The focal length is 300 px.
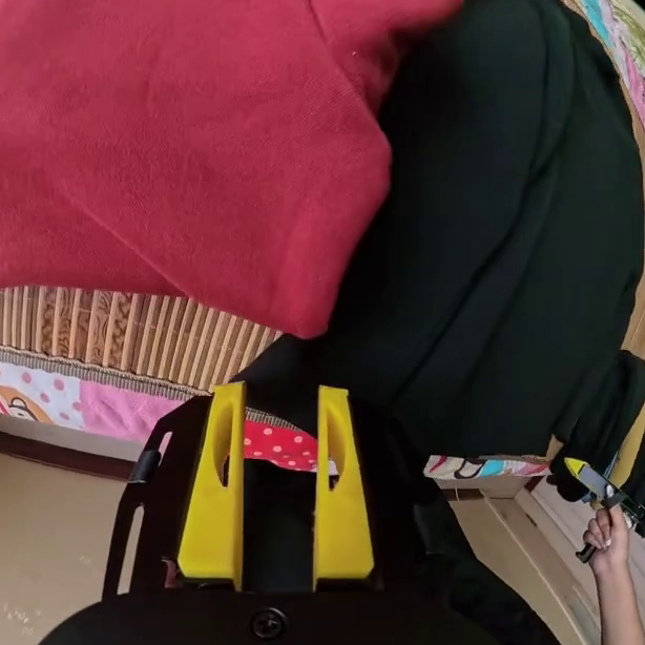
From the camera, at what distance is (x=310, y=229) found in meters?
0.115

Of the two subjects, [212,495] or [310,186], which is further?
[310,186]

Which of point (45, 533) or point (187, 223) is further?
point (45, 533)

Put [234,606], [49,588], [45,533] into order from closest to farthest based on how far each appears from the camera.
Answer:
[234,606], [49,588], [45,533]

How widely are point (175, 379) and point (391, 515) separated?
0.550ft

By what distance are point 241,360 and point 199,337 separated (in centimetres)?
3.2

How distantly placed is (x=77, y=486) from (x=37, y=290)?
92.1cm

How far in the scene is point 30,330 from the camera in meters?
0.134

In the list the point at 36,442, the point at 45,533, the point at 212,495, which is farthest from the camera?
the point at 36,442

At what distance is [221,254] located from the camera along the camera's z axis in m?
0.114

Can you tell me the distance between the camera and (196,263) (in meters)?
0.112

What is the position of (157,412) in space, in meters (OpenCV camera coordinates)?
(-0.119, 0.061, 0.184)

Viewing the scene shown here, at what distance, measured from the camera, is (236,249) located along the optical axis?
0.114 m

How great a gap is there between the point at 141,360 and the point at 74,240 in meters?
0.097

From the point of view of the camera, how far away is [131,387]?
0.565 ft

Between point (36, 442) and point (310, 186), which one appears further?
point (36, 442)

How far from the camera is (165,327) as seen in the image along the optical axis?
172mm

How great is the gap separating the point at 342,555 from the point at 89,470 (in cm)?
107.1

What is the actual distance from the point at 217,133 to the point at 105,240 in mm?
62

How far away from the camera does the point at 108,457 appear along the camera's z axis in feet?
2.546

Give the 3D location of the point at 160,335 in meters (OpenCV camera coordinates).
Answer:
(-0.103, 0.005, 0.172)

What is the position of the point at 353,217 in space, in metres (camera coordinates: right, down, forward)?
(0.013, -0.041, 0.116)

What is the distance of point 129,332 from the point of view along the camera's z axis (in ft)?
0.537
